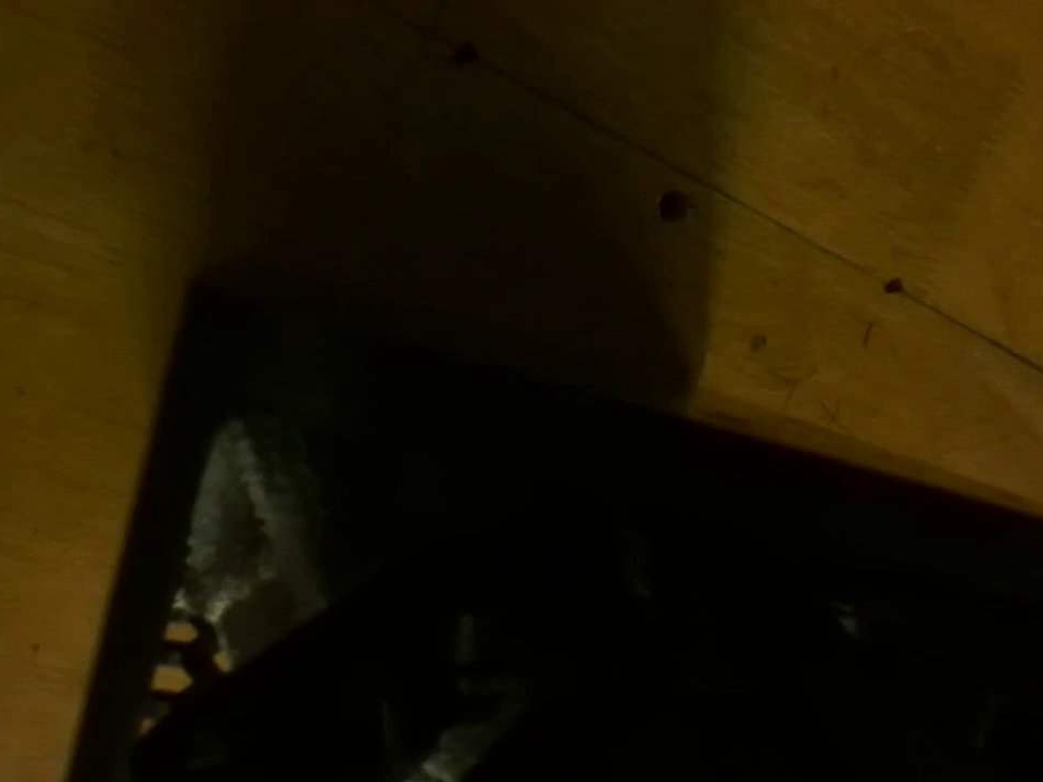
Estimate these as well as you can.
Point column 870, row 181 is 0.00 m above the tabletop.
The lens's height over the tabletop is 0.21 m.
